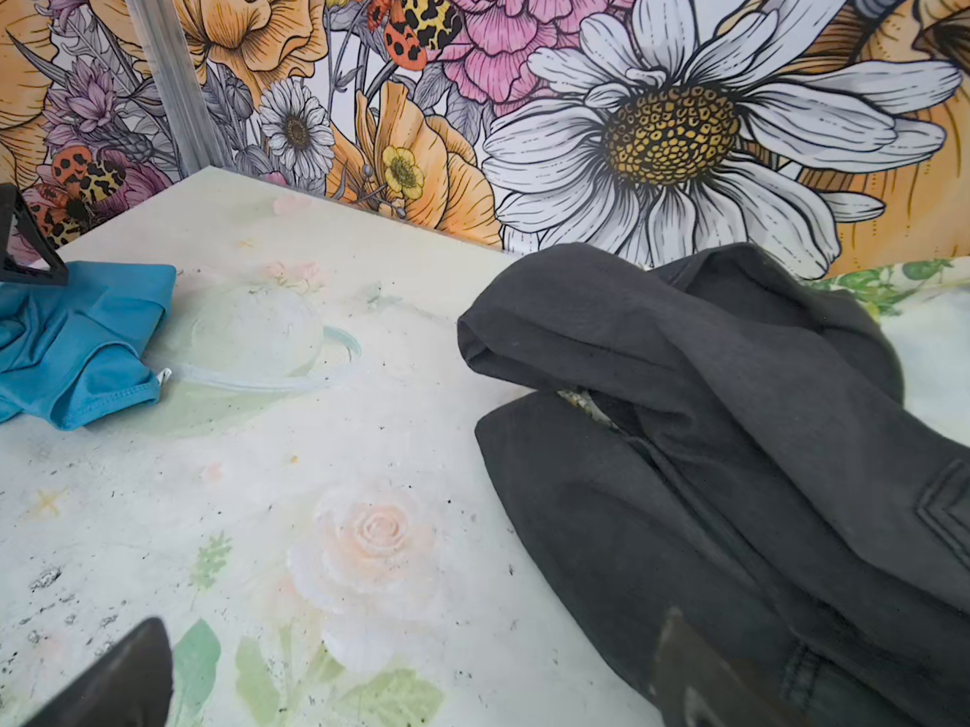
Along the tool axis, the black garment @ <911, 584> sits beyond the tool tip by 7.2 centimeters.
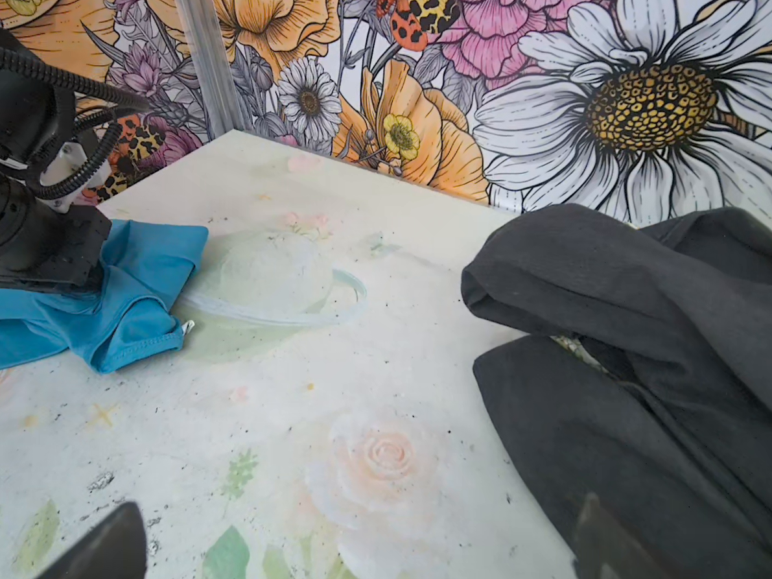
Along the tool axis, the cloth @ <115, 327> sits beyond the tool tip by 27.4 centimeters.
